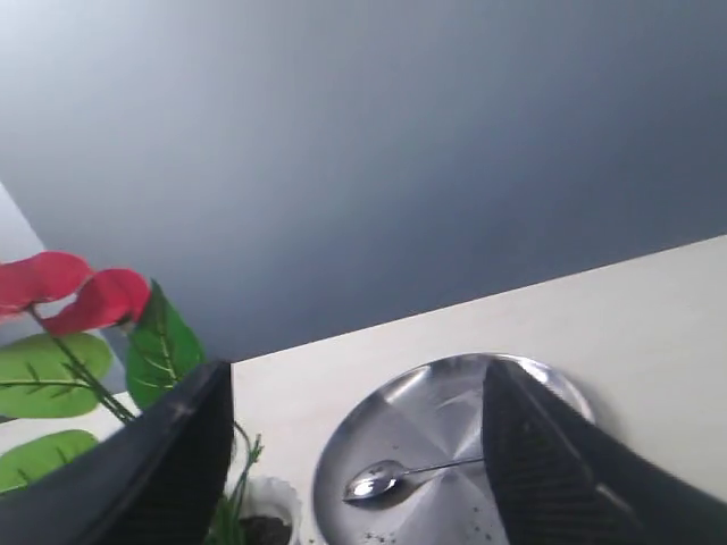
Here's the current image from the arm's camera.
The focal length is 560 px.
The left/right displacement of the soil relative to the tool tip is 7.9 centimetres left.
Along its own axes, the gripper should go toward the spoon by 2.0 centimetres right and 30.0 centimetres down.
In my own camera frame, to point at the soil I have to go down.
